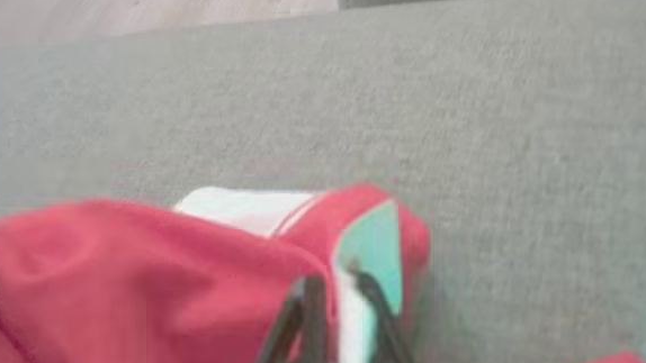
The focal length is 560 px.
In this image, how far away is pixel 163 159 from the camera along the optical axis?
214 millimetres

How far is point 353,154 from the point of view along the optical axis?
7.05 inches

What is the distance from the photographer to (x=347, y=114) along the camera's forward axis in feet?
0.637

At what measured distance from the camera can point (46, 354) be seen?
0.093 meters

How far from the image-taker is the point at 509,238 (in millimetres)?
139

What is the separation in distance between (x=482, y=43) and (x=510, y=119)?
0.043 meters

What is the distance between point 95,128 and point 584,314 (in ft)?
0.697

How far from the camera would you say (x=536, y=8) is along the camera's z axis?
0.665 feet

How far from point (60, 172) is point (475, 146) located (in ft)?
0.560

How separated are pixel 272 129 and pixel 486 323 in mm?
109

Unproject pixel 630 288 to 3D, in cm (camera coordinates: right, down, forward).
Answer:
(6.8, 2.4, 12.0)

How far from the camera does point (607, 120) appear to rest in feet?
0.507

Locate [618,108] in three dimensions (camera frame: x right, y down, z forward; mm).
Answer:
(82, -20, 156)

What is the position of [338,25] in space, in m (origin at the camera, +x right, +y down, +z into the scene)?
(0.006, -0.064, 0.238)

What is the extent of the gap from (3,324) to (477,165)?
12.2 centimetres

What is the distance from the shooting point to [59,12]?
1.294 metres

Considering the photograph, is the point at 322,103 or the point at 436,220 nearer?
the point at 436,220

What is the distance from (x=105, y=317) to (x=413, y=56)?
5.83 inches

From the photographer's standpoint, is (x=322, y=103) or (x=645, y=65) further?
(x=322, y=103)

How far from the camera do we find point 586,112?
0.521 ft
